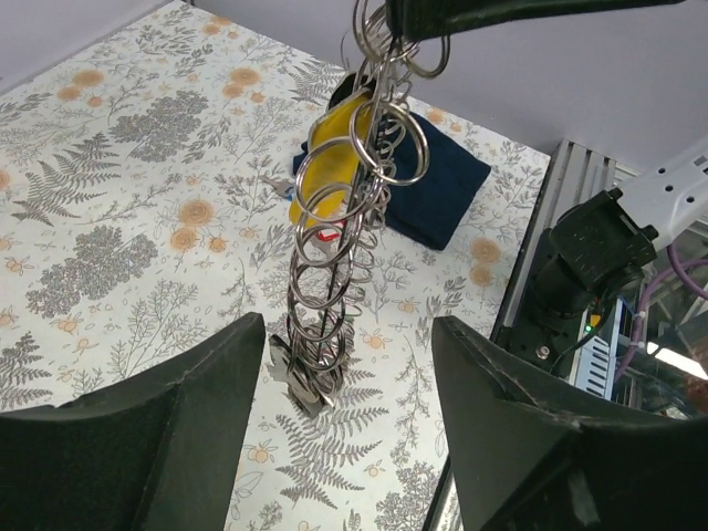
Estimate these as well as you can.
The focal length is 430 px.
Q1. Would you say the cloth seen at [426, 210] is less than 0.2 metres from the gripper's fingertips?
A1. no

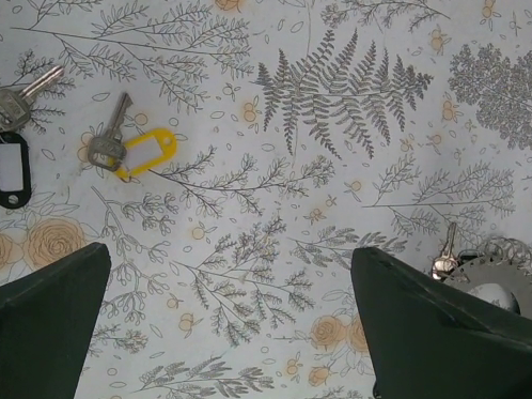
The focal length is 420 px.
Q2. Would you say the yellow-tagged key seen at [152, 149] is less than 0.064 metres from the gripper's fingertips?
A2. no

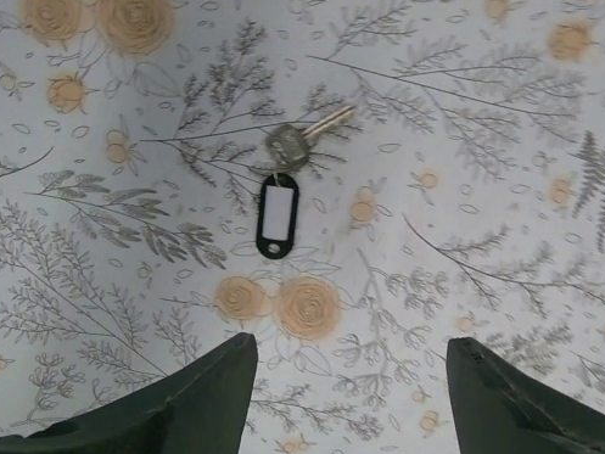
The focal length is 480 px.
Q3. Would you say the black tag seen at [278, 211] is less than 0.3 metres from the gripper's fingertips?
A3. yes

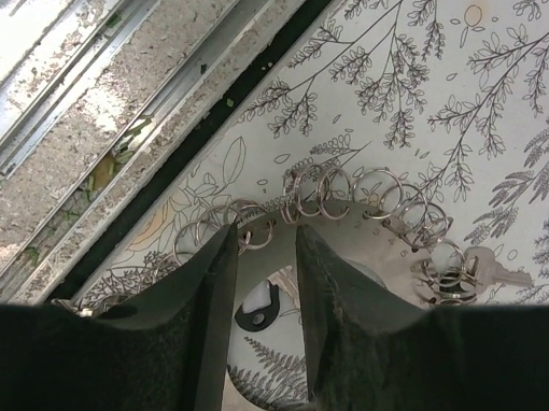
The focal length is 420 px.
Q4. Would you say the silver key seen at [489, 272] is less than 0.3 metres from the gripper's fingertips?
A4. yes

